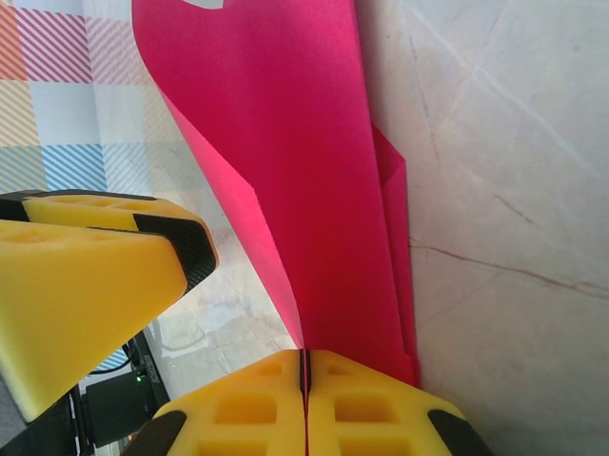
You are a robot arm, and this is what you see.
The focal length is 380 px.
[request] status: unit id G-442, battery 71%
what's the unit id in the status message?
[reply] the unit id is G-442.
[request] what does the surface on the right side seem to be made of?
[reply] marble or marble-look stone
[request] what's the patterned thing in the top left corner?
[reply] it looks like a checkered cloth or covering with striped, colourful squares.
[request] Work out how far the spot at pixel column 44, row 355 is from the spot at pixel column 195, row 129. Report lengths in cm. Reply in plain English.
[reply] Straight-line distance, the spot at pixel column 44, row 355 to the spot at pixel column 195, row 129: 6.5 cm.
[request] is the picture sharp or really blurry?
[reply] fairly sharp, slightly soft
